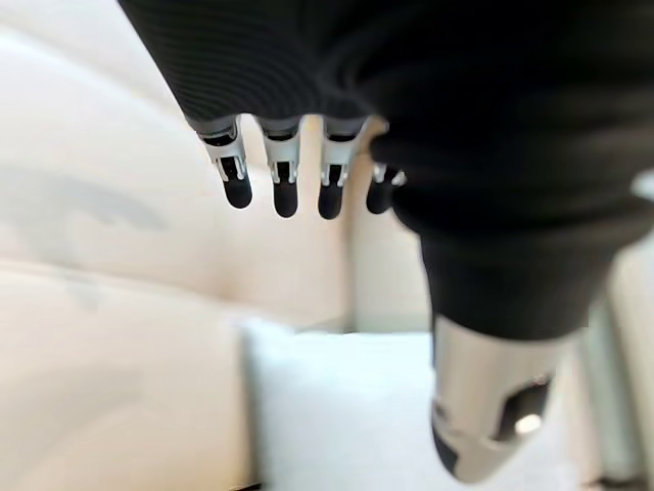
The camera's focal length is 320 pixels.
Q: depth from camera for the spot at x=159, y=81
Reply in plain English.
A: Along the camera's viewing axis, the spot at x=159, y=81 is 27.7 centimeters out.
Q: I'm wondering how far the spot at x=574, y=359 is from the spot at x=159, y=81. Reply in plain English.
A: distance from the spot at x=159, y=81 to the spot at x=574, y=359 is roughly 62.0 centimeters
Q: Can you tell how far the spot at x=438, y=435 is from the camera? Reply in plain English.
A: Relative to the camera, the spot at x=438, y=435 sits at a depth of 7.7 centimeters.
Q: depth of the spot at x=634, y=237
Reply in plain English.
A: The photo places the spot at x=634, y=237 at a depth of 4.9 centimeters.
Q: The spot at x=574, y=359 is how far from the camera? Reply in plain English.
A: The range from the camera to the spot at x=574, y=359 is 47.5 centimeters.
